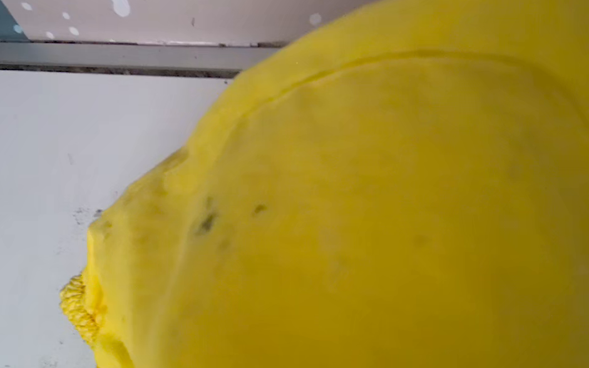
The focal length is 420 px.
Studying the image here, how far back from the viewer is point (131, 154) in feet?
1.107

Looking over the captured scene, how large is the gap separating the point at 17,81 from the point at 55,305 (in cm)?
19.8

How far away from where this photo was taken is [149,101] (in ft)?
1.151

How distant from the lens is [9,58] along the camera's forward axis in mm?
385

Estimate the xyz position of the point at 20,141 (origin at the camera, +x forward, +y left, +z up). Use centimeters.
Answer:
(34.2, 24.2, 3.6)

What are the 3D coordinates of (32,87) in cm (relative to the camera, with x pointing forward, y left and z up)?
(35.7, 23.7, 8.2)

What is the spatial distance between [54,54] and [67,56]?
0.015m

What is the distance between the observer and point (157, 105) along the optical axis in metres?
0.349

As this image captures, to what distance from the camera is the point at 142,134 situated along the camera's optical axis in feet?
1.123

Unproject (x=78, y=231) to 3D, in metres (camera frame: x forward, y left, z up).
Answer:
(0.318, 0.178, -0.036)

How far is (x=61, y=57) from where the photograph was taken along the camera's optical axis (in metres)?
0.384

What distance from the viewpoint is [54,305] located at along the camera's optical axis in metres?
0.300

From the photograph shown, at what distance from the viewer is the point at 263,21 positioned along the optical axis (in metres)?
0.369

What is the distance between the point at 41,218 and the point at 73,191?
0.035m

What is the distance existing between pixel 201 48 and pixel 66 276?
21.9 cm

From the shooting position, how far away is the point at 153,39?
38.7 centimetres
